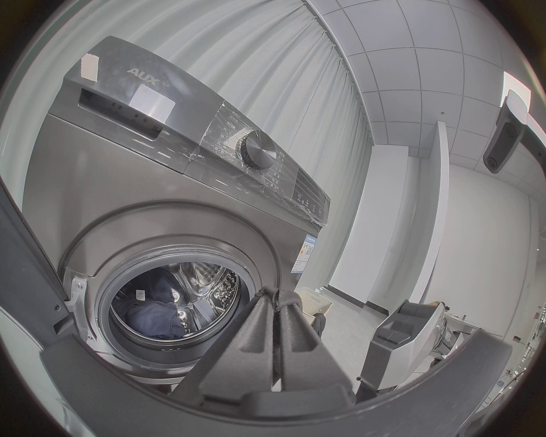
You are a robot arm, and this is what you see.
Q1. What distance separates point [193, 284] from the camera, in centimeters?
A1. Approximately 51 centimeters.

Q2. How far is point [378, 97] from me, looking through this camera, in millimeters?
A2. I'd estimate 1415 millimeters.

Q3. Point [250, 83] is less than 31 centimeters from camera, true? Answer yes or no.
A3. no

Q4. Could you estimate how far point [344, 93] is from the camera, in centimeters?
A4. The depth is 130 centimeters.

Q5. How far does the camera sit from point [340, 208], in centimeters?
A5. It's roughly 175 centimeters from the lens.

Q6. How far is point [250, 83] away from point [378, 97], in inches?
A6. Straight line: 79 inches.

